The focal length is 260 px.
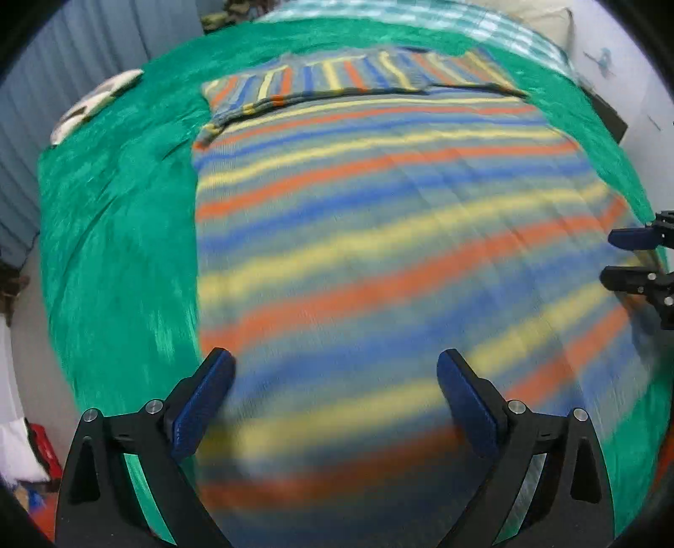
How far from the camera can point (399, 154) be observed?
0.517 ft

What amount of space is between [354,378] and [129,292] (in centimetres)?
13.7

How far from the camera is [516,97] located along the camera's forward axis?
208 millimetres

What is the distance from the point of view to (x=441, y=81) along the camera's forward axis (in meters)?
0.22

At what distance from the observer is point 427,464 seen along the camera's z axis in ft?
0.26

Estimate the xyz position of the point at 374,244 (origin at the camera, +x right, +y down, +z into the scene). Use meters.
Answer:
(0.020, -0.017, 0.125)

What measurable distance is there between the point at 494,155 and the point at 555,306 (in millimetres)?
123

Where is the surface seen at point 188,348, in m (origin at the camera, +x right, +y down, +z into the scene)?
(-0.068, 0.032, 0.106)

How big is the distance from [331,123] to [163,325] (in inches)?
7.25

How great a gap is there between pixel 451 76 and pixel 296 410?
38.4 centimetres

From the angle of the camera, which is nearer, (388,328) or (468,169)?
(388,328)

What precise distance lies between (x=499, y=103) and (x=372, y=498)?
14.32 inches

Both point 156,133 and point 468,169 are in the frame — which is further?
point 156,133

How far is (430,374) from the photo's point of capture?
0.10m

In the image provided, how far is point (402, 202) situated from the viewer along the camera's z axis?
137mm

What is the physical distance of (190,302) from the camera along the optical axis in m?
0.12

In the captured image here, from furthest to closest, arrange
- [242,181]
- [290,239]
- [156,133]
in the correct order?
[156,133] → [242,181] → [290,239]

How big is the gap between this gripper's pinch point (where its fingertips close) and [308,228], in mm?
62

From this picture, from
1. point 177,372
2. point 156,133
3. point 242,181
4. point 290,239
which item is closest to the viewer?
point 177,372

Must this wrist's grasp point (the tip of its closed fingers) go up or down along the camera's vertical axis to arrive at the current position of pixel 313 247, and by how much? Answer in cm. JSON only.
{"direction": "up", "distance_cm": 5.1}

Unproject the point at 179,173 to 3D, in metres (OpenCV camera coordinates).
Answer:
(-0.123, -0.085, 0.169)

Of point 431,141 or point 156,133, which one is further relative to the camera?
point 156,133

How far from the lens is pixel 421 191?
140mm

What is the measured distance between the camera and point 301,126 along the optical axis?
0.18 metres

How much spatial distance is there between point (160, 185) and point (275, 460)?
0.673 feet

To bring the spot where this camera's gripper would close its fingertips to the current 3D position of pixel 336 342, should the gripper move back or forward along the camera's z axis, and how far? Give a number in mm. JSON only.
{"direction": "back", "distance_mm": 26}

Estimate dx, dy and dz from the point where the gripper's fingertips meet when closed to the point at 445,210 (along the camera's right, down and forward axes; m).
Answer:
(0.063, -0.074, 0.003)
